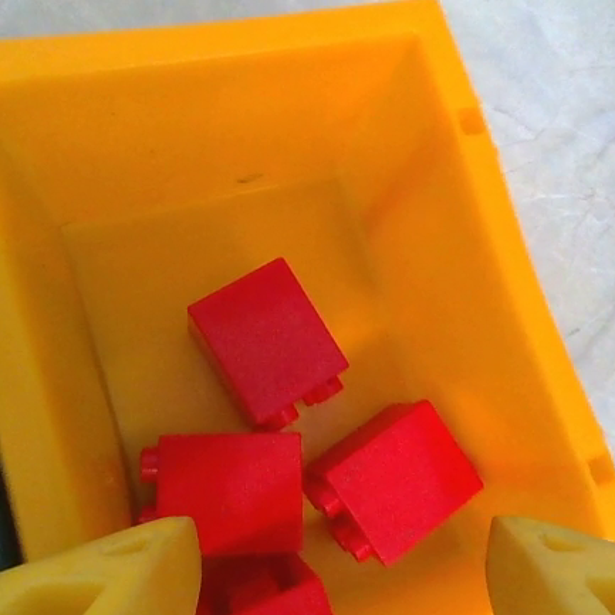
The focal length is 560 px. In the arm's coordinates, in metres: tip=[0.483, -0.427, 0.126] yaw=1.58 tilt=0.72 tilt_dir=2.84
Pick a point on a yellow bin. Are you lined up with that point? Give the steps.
Yellow bin: at (517, 335)
Spot straight below the gripper: (282, 517)
Gap right in the picture ≈ 0.049 m
Gap up in the picture ≈ 0.045 m
Picture right, in the arm's axes = (cos(yaw), sin(yaw)) = (cos(1.58), sin(1.58)) = (-0.009, 1.000)
Picture up, in the arm's axes = (-sin(yaw), cos(yaw)) = (-1.000, -0.009)
Move = gap right × picture right + gap up × picture up = 0.049 × (-0.009, 1.000) + 0.045 × (-1.000, -0.009) = (-0.045, 0.049) m
New position = tip + move = (0.483, -0.427) + (-0.045, 0.049) = (0.438, -0.378) m
Length of the move = √((-0.045)² + 0.049²) = 0.067 m
Lined up (within 0.02 m)? 0.067 ≥ 0.02, so no
